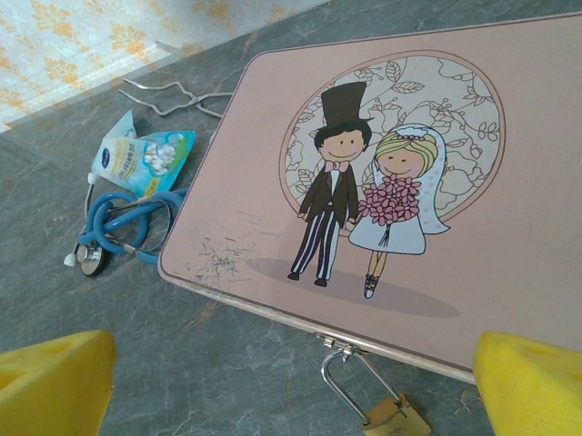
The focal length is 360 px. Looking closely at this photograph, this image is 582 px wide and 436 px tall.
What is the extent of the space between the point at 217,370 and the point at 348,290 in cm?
15.5

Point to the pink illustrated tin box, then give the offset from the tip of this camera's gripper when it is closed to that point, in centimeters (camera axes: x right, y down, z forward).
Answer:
(226, 226), offset (-4.0, -2.8, 11.4)

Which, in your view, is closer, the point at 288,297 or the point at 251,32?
the point at 288,297

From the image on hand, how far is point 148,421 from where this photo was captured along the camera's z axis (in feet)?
0.888

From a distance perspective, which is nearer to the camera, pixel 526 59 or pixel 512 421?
pixel 512 421

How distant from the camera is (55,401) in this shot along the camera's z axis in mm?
71

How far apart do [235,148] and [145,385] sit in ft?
0.677

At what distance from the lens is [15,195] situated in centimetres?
51.8

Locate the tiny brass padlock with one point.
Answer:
[393, 421]

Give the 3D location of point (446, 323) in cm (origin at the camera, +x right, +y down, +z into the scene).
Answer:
(5.9, 4.2, 13.8)

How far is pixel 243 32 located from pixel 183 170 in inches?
8.86

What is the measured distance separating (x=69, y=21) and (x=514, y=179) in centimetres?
56.6

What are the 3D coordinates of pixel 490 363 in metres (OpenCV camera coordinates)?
(0.048, 0.036, 0.086)

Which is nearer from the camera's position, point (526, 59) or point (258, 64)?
point (526, 59)

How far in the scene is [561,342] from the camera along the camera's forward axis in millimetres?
121

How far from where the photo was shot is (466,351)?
0.131 m

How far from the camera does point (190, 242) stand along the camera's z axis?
8.41 inches

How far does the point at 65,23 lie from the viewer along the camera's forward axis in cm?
47.5

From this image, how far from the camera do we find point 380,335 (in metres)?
0.146
